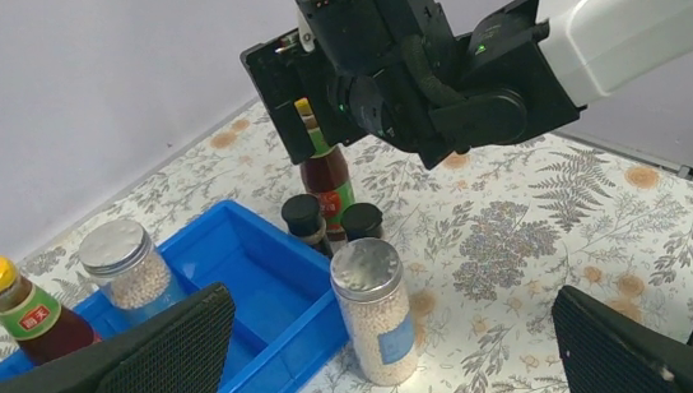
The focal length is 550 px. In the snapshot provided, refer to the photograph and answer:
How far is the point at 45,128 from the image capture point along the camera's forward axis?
73.1 cm

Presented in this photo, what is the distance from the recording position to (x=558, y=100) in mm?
299

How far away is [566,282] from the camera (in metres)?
0.562

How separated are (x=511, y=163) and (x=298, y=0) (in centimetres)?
46.4

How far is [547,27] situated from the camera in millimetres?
286

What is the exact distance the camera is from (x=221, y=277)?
65.0 cm

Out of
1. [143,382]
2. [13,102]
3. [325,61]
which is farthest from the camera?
[13,102]

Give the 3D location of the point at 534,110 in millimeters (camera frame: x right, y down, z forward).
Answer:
(108, -49, 308)

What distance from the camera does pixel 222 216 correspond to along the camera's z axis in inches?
24.56

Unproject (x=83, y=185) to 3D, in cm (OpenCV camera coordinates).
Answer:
(-36.1, -1.4, 79.6)

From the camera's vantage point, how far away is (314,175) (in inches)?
23.66

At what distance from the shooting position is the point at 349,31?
32.2 centimetres

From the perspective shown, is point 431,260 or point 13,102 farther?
point 13,102

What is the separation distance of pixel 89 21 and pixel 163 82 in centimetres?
13.2

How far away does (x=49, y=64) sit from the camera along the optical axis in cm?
70.8

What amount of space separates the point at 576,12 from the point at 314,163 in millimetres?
355

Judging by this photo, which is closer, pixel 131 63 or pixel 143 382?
pixel 143 382

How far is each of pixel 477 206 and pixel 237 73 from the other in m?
0.475

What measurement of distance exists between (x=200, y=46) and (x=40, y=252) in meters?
0.364

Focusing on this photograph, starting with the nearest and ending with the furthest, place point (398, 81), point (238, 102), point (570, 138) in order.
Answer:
point (398, 81) < point (570, 138) < point (238, 102)

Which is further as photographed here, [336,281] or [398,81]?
[336,281]

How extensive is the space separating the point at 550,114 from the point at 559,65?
0.097 ft

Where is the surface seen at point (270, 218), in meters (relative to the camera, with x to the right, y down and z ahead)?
(-0.096, 0.029, 0.718)
